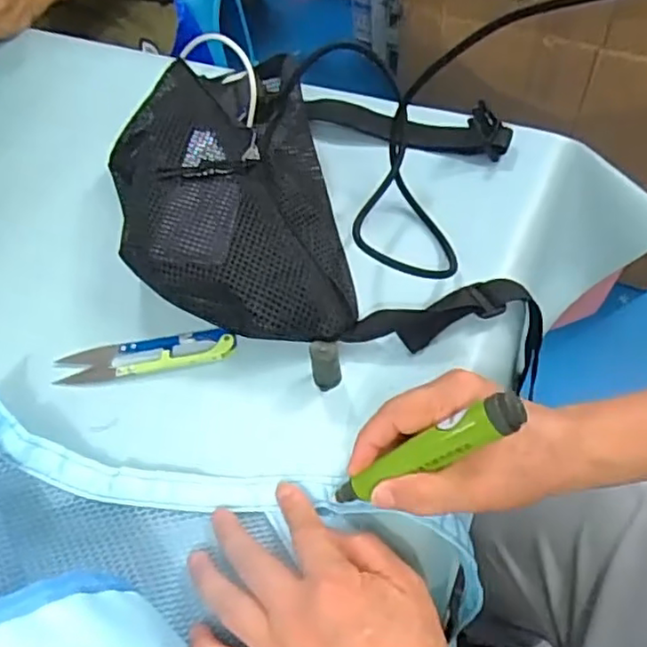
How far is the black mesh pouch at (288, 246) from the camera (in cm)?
46.3
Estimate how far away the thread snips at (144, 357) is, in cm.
42.5
